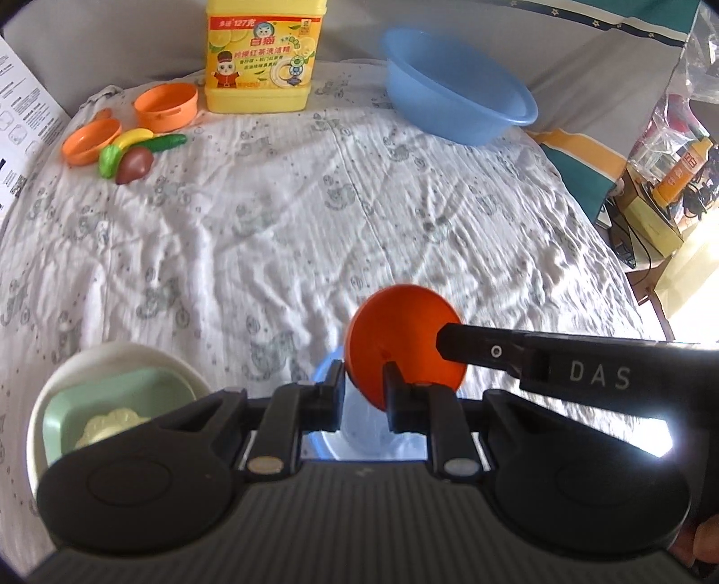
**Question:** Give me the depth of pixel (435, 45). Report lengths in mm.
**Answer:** Depth: 482 mm.

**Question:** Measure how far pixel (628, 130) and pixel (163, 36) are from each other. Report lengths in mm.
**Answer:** About 858 mm apart.

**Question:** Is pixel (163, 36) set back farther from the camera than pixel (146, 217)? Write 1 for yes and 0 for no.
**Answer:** 1

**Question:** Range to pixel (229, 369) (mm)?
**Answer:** Approximately 227 mm.

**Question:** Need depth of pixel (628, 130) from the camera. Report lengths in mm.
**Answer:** Pixel (628, 130) sits about 439 mm away.

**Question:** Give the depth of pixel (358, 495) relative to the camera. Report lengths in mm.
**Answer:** Roughly 53 mm.

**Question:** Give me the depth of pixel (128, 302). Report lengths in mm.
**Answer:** The depth is 232 mm.

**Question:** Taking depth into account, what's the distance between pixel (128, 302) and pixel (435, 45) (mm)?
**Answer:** It's about 616 mm.

